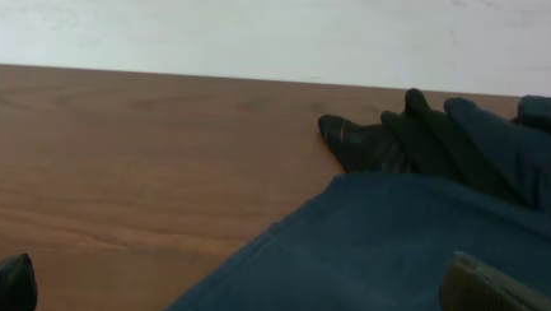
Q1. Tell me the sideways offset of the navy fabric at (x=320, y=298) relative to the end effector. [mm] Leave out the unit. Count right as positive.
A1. +57

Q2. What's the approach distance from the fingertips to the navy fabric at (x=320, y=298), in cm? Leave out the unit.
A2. 13.9

